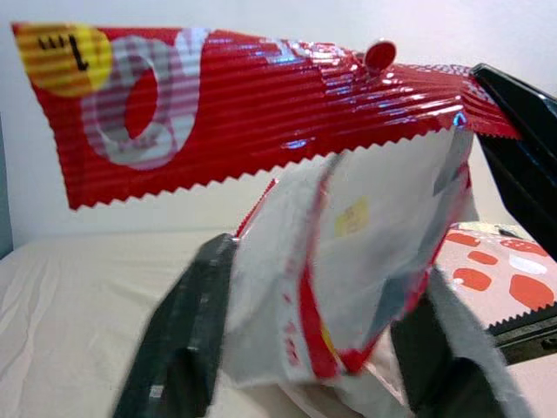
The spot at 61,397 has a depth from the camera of 0.47 meters.
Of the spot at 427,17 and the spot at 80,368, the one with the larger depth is the spot at 427,17.
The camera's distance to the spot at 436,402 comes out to 0.07 meters.
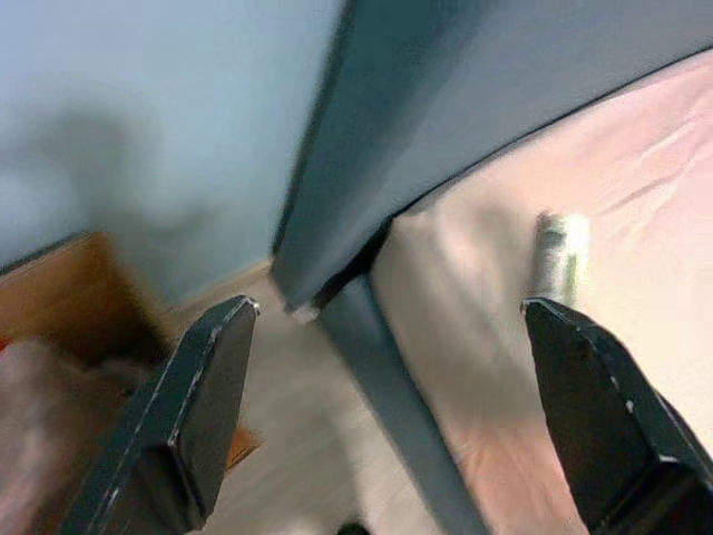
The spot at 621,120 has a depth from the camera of 0.65 meters.
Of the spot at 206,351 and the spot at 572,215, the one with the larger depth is the spot at 572,215.
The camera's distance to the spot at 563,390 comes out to 0.09 meters.
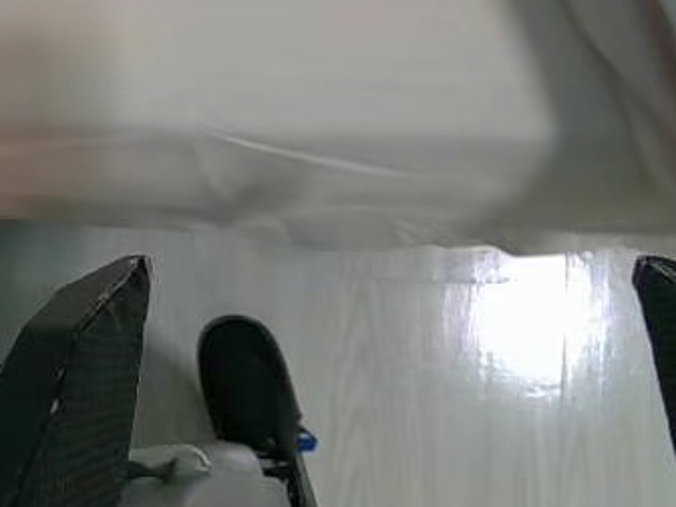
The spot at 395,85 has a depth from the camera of 0.25 meters.
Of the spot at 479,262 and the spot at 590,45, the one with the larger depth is the spot at 479,262.
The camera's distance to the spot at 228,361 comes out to 0.67 meters.
